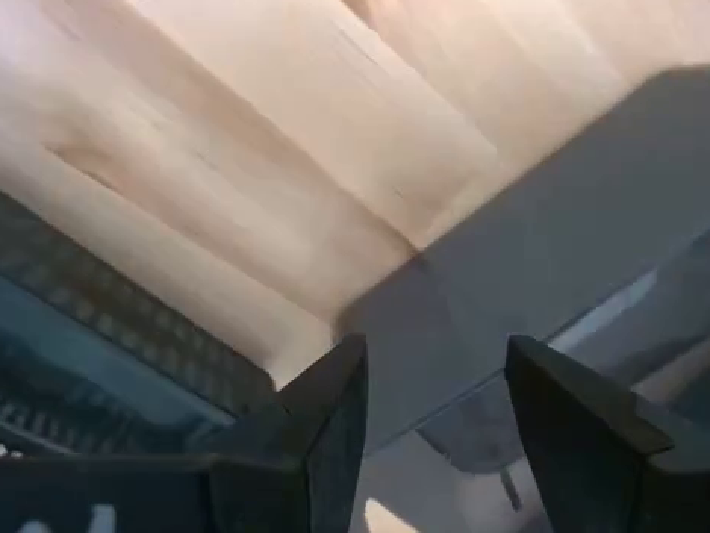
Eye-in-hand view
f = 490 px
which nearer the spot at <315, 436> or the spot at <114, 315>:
The spot at <315, 436>.
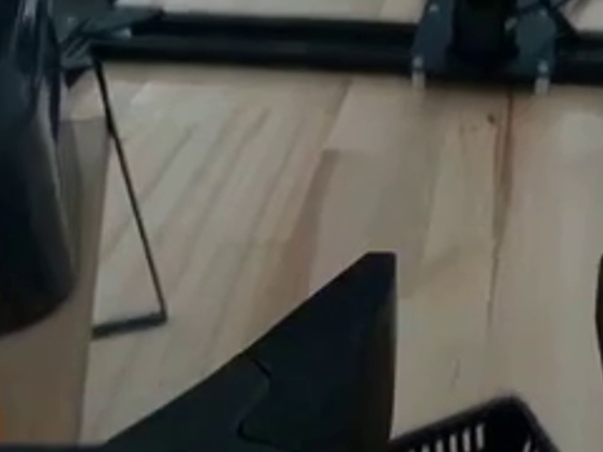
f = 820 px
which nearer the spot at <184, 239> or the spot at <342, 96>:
The spot at <184, 239>.
